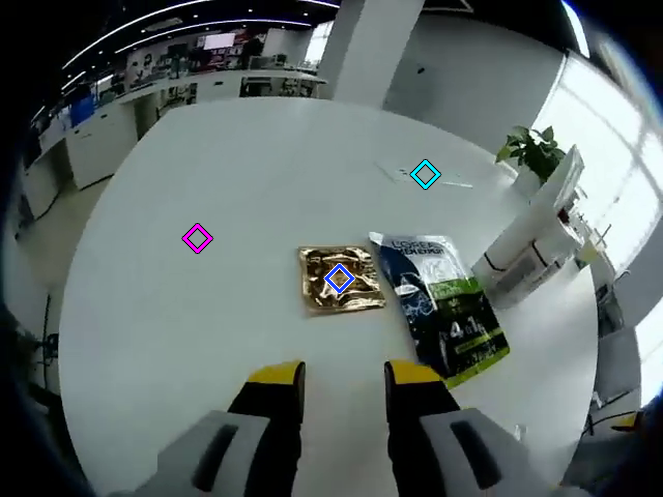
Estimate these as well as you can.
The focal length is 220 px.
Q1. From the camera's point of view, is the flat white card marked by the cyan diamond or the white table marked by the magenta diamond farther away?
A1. The flat white card

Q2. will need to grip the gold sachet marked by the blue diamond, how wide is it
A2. 0.061m

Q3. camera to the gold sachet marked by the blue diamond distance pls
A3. 0.167m

